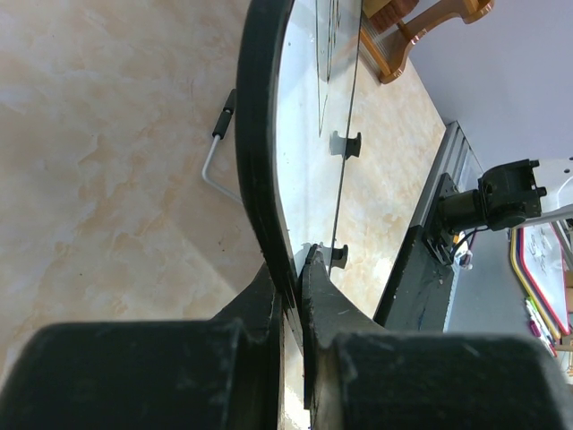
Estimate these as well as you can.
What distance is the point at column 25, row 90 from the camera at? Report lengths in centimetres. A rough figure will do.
About 22 cm.
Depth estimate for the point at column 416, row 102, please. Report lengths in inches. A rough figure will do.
About 26 in.
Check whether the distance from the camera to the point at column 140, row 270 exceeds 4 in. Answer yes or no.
Yes.
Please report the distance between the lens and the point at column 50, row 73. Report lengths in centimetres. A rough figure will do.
About 23 cm.
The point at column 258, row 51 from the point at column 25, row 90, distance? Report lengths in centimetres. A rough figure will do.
About 22 cm.
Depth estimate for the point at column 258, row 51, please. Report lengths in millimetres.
About 67 mm.
